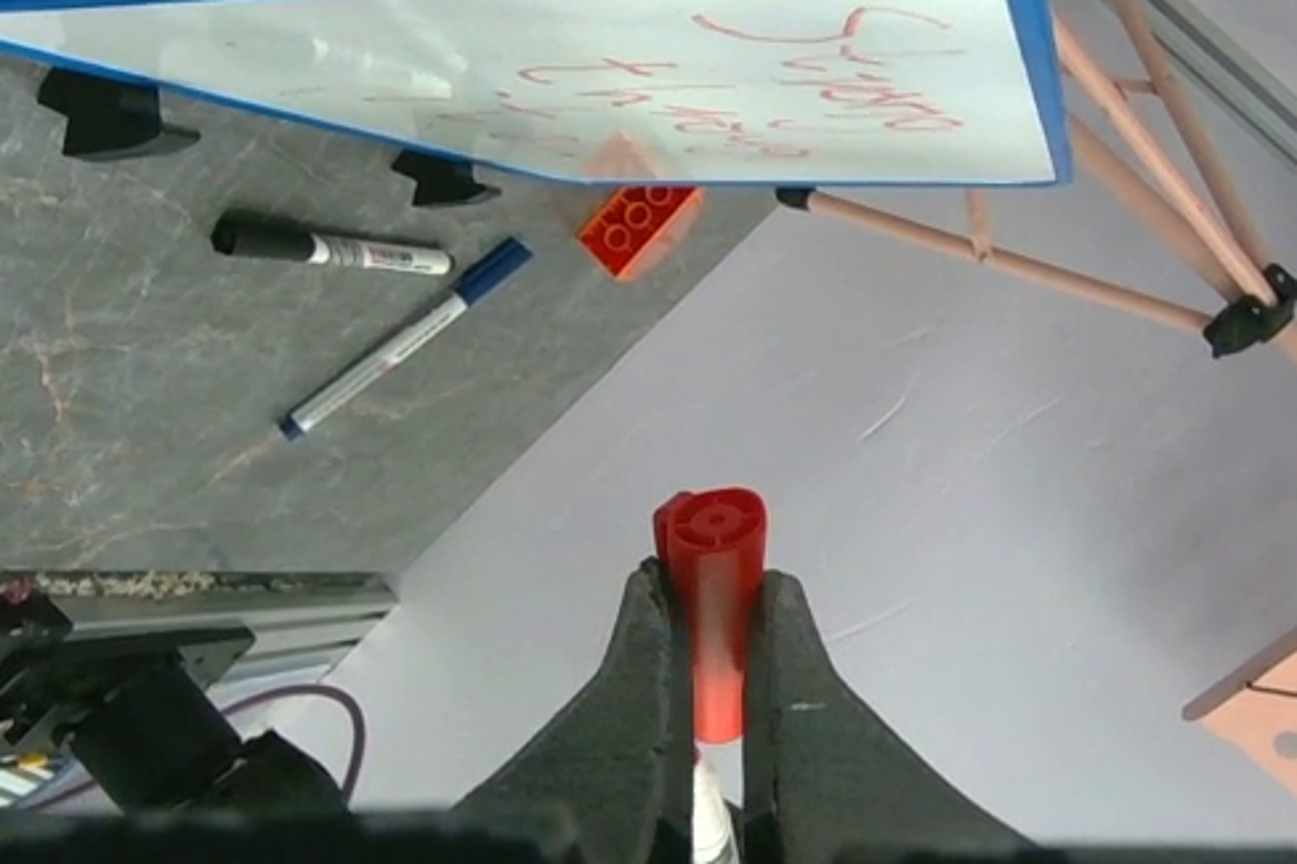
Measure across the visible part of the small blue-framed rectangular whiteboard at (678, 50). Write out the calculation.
True size ≈ 21.0 cm
Opposite edges: (6, 50), (1053, 50)
Size in the image = 1053 - 6 = 1047 px
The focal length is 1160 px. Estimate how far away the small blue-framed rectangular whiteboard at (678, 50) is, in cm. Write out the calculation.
Distance = focal length · true size / size in the image = 1160 · 21.0 / 1047 = 23.3 cm
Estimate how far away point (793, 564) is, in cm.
84.3
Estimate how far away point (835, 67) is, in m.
0.23
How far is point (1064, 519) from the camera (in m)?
0.82
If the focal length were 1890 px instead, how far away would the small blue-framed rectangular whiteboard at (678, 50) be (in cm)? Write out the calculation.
Distance = focal length · true size / size in the image = 1890 · 21.0 / 1047 = 37.9 cm
